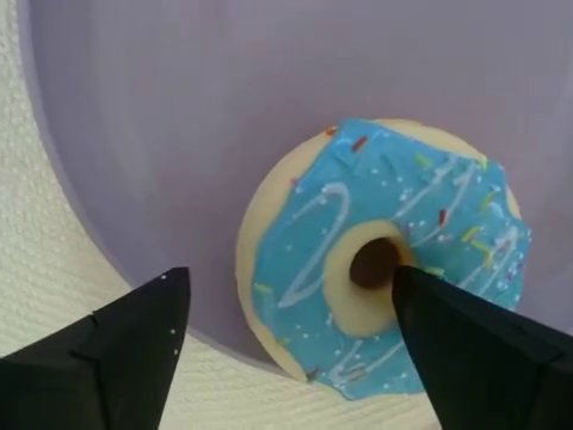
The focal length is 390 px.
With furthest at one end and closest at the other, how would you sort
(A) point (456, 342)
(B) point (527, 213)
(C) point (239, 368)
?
(C) point (239, 368)
(B) point (527, 213)
(A) point (456, 342)

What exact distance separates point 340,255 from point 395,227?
0.61 inches

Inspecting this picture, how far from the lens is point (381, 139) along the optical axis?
0.310 ft

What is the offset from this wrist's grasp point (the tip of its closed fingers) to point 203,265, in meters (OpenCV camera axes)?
(-0.029, -0.004, 0.013)

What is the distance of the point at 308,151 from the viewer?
99mm

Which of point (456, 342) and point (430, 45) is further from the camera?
point (430, 45)

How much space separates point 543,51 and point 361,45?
55 mm

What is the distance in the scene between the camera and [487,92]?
12.2cm

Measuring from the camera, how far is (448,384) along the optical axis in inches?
3.27

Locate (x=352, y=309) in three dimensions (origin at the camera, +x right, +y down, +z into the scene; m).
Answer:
(0.018, 0.026, 0.107)

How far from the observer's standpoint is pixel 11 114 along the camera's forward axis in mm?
116

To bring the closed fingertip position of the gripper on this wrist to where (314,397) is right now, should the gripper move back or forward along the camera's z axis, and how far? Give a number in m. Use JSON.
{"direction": "forward", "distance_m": 0.057}

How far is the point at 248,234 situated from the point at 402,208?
4.0 cm

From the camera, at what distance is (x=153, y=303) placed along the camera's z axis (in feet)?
0.258

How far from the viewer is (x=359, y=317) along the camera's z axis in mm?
108

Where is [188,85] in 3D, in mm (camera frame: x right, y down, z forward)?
(-28, -37, 109)

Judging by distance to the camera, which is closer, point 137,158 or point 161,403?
point 161,403

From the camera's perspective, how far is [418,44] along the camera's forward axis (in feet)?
0.378

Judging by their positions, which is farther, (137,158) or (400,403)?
(400,403)

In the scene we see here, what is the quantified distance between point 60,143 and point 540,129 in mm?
143

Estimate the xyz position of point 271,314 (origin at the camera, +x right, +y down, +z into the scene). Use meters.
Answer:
(-0.004, 0.027, 0.103)

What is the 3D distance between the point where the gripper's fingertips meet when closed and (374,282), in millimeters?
23

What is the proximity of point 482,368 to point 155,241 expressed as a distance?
9.0 cm

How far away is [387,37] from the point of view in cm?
11.4

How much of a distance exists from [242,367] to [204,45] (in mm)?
122

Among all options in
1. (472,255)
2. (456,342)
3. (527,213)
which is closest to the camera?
(456,342)

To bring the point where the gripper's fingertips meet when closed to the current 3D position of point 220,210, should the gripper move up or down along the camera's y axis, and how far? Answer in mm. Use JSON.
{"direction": "up", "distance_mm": 22}
